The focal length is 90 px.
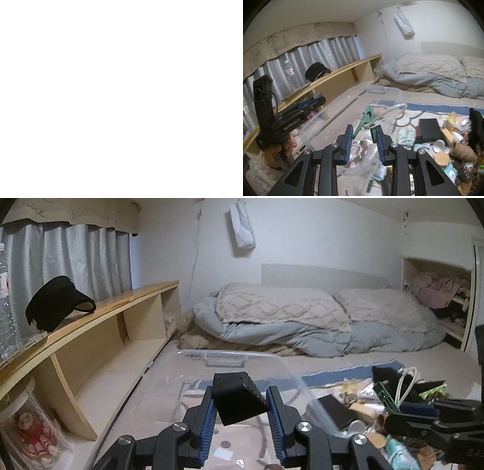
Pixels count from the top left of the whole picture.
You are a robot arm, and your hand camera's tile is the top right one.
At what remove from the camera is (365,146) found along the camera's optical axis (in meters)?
0.378

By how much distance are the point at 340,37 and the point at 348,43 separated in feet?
0.529

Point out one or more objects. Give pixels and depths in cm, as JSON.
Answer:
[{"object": "green clothespin", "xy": [367, 119], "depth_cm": 12.5}]

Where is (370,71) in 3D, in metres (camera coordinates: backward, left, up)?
(-1.013, -0.065, 0.368)

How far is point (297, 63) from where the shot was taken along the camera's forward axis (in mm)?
635

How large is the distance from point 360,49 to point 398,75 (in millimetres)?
847

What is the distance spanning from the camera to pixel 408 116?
1.547 feet

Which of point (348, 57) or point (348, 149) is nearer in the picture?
point (348, 149)

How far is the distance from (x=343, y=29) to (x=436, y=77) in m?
1.208

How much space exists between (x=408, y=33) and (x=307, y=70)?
3.423ft

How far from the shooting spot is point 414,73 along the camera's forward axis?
25.70 inches

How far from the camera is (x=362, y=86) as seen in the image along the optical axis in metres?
0.473

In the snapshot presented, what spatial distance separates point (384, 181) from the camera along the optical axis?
0.723ft

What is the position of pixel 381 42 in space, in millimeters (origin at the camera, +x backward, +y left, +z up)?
(-1035, -232, 815)

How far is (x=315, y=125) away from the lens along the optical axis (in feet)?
1.021

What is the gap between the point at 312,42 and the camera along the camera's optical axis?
0.694m

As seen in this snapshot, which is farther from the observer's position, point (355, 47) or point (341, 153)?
point (355, 47)

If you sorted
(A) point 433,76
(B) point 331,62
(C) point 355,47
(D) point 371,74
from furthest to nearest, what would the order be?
1. (C) point 355,47
2. (D) point 371,74
3. (B) point 331,62
4. (A) point 433,76
